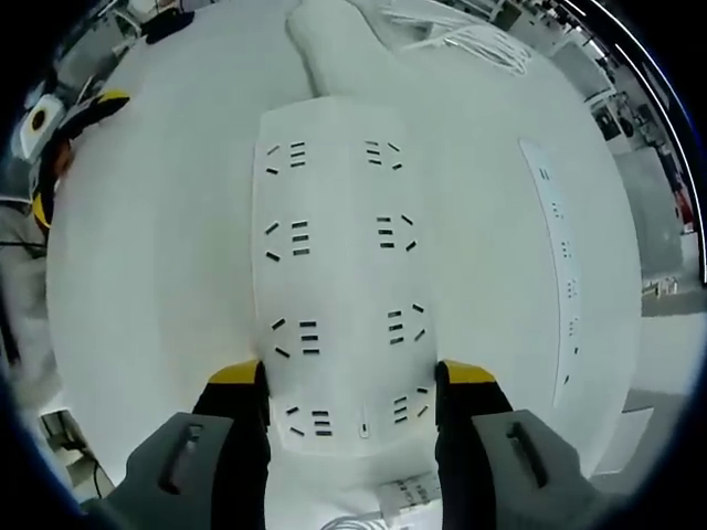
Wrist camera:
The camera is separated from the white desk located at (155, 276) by twelve centimetres.
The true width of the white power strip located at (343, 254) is nine centimetres.
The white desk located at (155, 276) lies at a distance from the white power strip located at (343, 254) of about thirteen centimetres.
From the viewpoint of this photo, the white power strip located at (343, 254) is eleven centimetres away.
